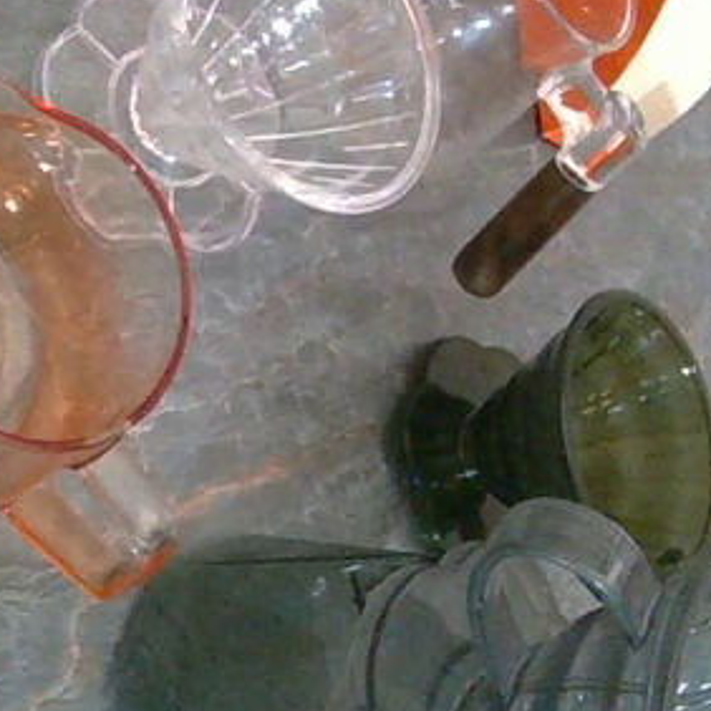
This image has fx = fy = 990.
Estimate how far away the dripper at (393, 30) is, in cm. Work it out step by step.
Actual size: about 20.6 cm
Opposite edges: (49, 49), (631, 18)
Apparent size = sqrt((631 - 49)^2 + (49 - 18)^2) = 583 px
Distance from the camera = focal length * actual size / apparent size = 990 * 20.6 / 583 = 35.0 cm
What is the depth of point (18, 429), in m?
0.288
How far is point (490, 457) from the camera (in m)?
0.362
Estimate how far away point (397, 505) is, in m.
0.382
